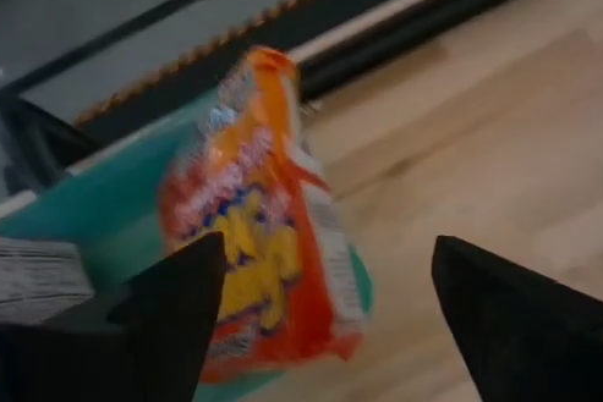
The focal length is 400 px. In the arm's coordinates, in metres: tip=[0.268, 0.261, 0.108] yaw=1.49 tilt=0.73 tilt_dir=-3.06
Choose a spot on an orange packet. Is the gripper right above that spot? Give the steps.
Orange packet: pixel (253, 218)
Spot straight below the gripper: (337, 260)
Error right in the image ≈ -0.027 m
Error up in the image ≈ 0.016 m
Image right, in the arm's axes = (cos(yaw), sin(yaw)) = (cos(1.49), sin(1.49)) = (0.081, 0.997)
Image up, in the arm's axes = (-sin(yaw), cos(yaw)) = (-0.997, 0.081)
Move = error right × image right + error up × image up = -0.027 × (0.081, 0.997) + 0.016 × (-0.997, 0.081) = (-0.018, -0.026) m
Goal = tip + move = (0.268, 0.261) + (-0.018, -0.026) = (0.250, 0.235) m
Length of the move = √((-0.018)² + (-0.026)²) = 0.032 m
Lined up (within 0.02 m)? 0.032 ≥ 0.02, so no
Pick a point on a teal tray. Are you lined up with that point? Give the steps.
Teal tray: pixel (120, 207)
Spot straight below the gripper: (337, 260)
Error right in the image ≈ -0.116 m
Error up in the image ≈ 0.043 m
Image right, in the arm's axes = (cos(yaw), sin(yaw)) = (cos(1.49), sin(1.49)) = (0.081, 0.997)
Image up, in the arm's axes = (-sin(yaw), cos(yaw)) = (-0.997, 0.081)
Move = error right × image right + error up × image up = -0.116 × (0.081, 0.997) + 0.043 × (-0.997, 0.081) = (-0.052, -0.112) m
Goal = tip + move = (0.268, 0.261) + (-0.052, -0.112) = (0.216, 0.149) m
Length of the move = √((-0.052)² + (-0.112)²) = 0.123 m
Lined up (within 0.02 m)? 0.123 ≥ 0.02, so no
